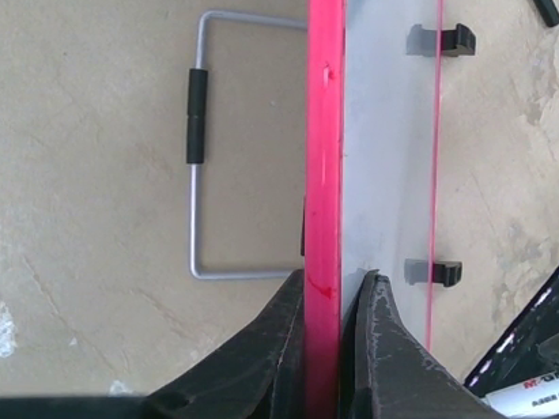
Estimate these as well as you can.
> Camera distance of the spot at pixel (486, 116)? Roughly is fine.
That's 39 cm.
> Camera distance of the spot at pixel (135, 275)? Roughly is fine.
That's 34 cm.
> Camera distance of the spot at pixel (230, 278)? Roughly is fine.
That's 36 cm.
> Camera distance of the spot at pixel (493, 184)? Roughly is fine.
That's 40 cm.
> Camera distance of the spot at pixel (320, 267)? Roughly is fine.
That's 11 cm.
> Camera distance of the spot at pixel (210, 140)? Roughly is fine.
That's 34 cm.
